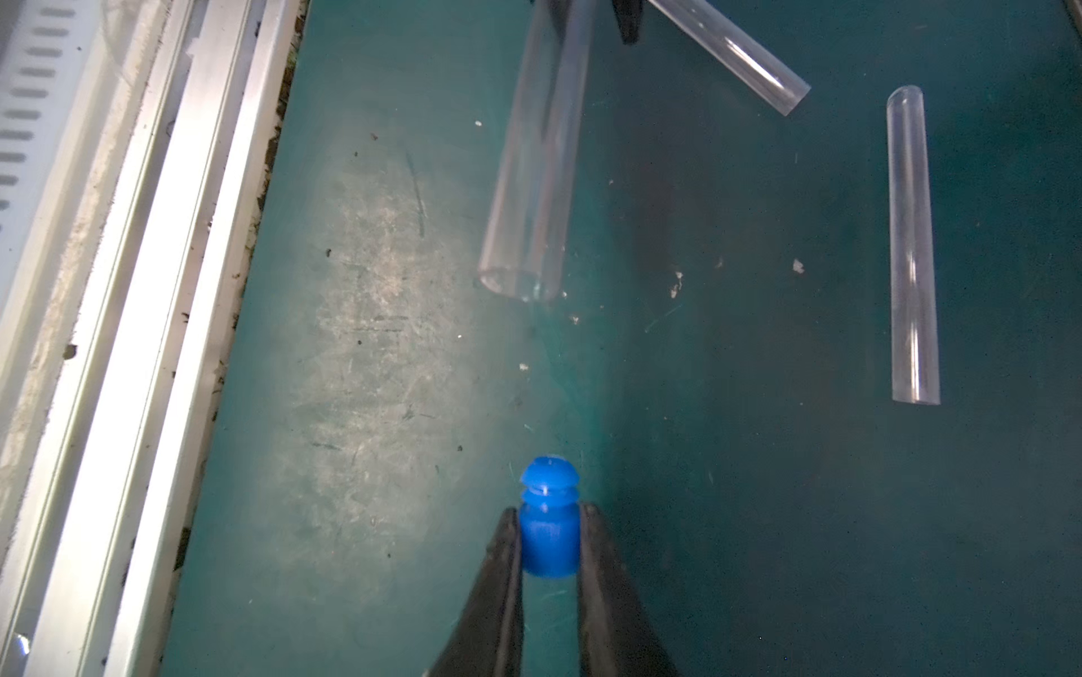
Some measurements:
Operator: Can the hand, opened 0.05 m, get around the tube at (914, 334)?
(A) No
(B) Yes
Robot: (B) Yes
